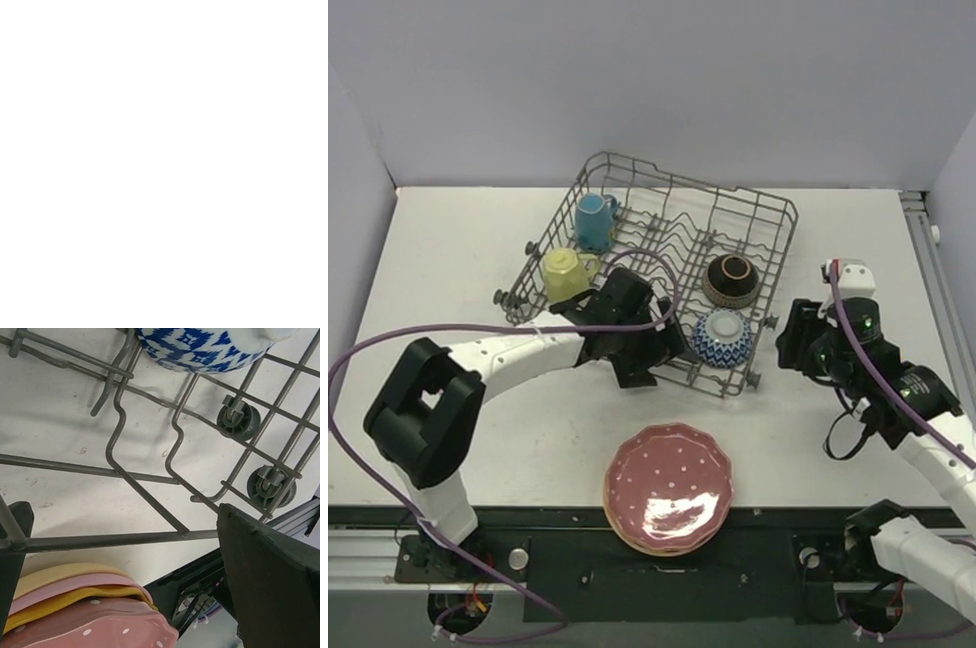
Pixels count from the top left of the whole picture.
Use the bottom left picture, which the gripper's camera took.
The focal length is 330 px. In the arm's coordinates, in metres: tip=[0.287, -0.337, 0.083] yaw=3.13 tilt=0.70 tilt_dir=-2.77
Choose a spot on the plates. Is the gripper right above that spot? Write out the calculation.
Plates: at (81, 611)
Where the gripper would land: (52, 441)
Offset right in the image ≈ -0.020 m, ignoring height (the point only appears right of the landing spot because of the viewpoint)
Offset up in the image ≈ -0.097 m
Image right, in the arm's axes = (cos(yaw), sin(yaw)) = (cos(3.13), sin(3.13)) = (-1.000, 0.012)
Image up, in the arm's axes = (-sin(yaw), cos(yaw)) = (-0.012, -1.000)
Move = offset right × image right + offset up × image up = -0.020 × (-1.000, 0.012) + (-0.097) × (-0.012, -1.000) = (0.021, 0.097) m
Target = tip + move = (0.287, -0.337) + (0.021, 0.097) = (0.308, -0.240) m
Length of the move = √(0.021² + 0.097²) = 0.099 m
Lined up (within 0.02 m)? 0.099 ≥ 0.02, so no
